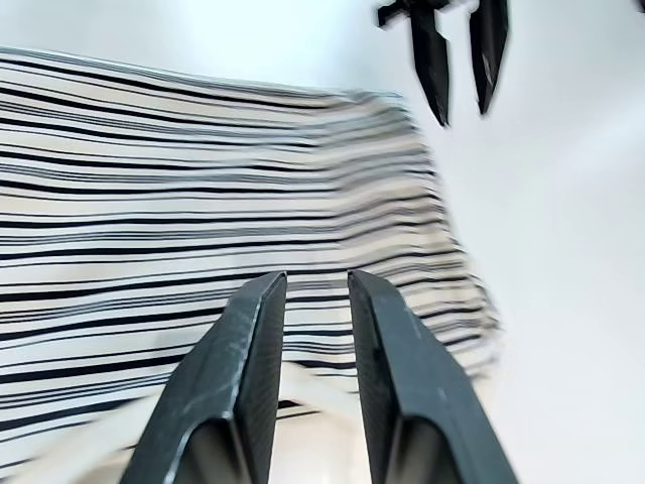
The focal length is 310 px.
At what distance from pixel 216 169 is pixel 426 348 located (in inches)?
7.34

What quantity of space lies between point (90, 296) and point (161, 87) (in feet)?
0.516

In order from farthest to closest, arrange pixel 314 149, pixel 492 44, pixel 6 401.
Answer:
pixel 314 149, pixel 492 44, pixel 6 401

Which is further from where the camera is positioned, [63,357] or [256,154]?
[256,154]

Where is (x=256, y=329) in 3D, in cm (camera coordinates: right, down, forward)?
(-1.4, 1.5, 6.7)

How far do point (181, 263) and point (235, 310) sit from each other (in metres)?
0.117

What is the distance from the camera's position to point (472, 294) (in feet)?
0.697

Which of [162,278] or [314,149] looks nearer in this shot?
[162,278]

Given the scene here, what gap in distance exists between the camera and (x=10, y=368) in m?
0.133

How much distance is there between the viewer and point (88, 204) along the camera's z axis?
0.572 ft

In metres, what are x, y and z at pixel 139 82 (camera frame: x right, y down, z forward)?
(-0.129, -0.126, 0.217)

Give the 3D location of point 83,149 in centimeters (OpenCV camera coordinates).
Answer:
(-14.6, -6.8, 18.8)

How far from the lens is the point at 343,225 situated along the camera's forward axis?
0.693ft

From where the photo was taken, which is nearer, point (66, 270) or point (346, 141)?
point (66, 270)

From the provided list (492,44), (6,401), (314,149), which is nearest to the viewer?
(6,401)

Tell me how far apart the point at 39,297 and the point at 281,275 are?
13.8 centimetres

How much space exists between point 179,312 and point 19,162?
13.2 cm

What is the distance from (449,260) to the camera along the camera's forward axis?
8.63 inches

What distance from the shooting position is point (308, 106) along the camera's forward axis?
24.8 centimetres

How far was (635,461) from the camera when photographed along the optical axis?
0.200 metres

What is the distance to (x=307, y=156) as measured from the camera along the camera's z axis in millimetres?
228

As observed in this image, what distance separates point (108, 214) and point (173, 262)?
0.048 m

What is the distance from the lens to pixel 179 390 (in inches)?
2.27
